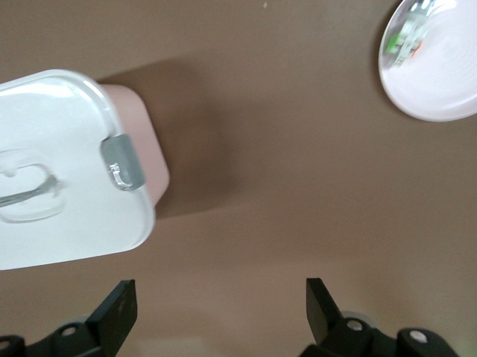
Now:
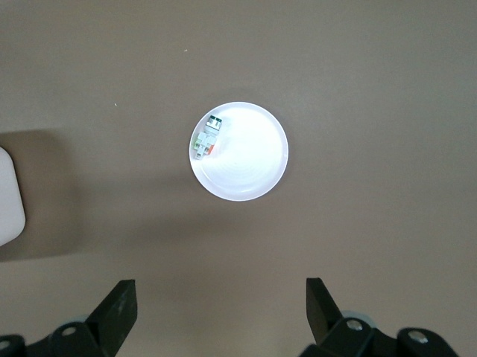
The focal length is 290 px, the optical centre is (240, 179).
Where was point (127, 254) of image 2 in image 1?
[289, 202]
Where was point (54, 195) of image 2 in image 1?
[196, 141]
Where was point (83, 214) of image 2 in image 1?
[232, 160]
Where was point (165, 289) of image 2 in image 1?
[335, 237]
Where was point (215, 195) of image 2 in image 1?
[411, 117]
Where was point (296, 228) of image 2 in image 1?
out of view
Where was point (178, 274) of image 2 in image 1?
[352, 219]
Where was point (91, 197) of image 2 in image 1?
[240, 138]
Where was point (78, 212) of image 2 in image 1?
[226, 158]
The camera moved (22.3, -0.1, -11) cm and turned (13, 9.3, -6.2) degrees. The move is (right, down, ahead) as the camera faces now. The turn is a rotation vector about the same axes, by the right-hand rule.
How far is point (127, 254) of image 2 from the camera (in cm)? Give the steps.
Match in image 1: (289, 202)
Lens distortion: small
With the camera's turn undone = (289, 202) rotated by (-13, -9.3, 6.2) degrees = (236, 273)
Disparity in x = 236 − 127 = 109 px
Pixels from centre = 236 − 240 = -4 px
Depth = (focal length × move right − pixels from centre × move ahead) / disparity = (290 × 22.3 − (-4) × (-11)) / 109 = (6467 − 44) / 109 = 6423 / 109 = 58.9 cm
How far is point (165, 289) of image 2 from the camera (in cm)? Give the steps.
Match in image 1: (335, 237)
Lens distortion: small
With the camera's turn undone = (335, 237) rotated by (-13, -9.3, 6.2) degrees = (280, 314)
Disparity in x = 280 − 165 = 115 px
Pixels from centre = 280 − 240 = 40 px
Depth = (focal length × move right − pixels from centre × move ahead) / disparity = (290 × 22.3 − 40 × (-11)) / 115 = (6467 − (-440)) / 115 = 6907 / 115 = 60.1 cm
